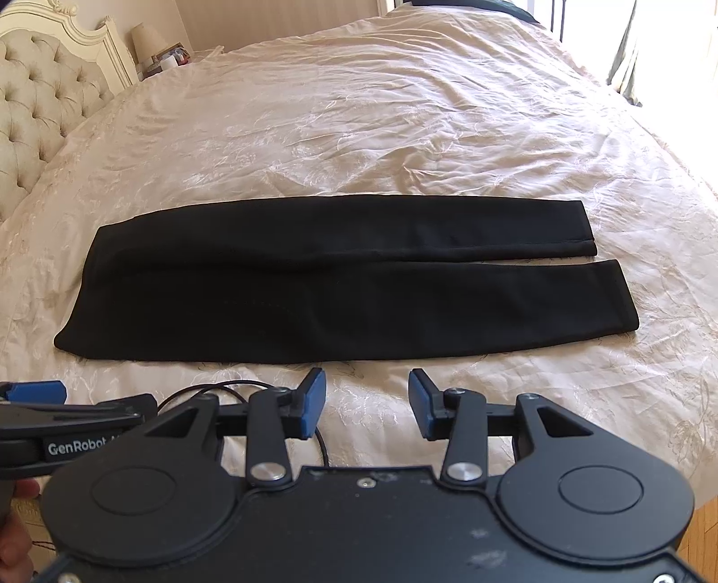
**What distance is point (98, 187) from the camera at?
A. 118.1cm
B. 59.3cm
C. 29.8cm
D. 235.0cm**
B. 59.3cm

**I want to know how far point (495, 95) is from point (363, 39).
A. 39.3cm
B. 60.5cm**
B. 60.5cm

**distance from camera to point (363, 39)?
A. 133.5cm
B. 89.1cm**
B. 89.1cm

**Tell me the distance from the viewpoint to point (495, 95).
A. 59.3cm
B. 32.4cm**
A. 59.3cm

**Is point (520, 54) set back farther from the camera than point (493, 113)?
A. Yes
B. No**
A. Yes

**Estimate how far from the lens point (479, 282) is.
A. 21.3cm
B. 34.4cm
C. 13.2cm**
B. 34.4cm

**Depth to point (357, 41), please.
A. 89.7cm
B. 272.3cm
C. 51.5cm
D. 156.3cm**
A. 89.7cm

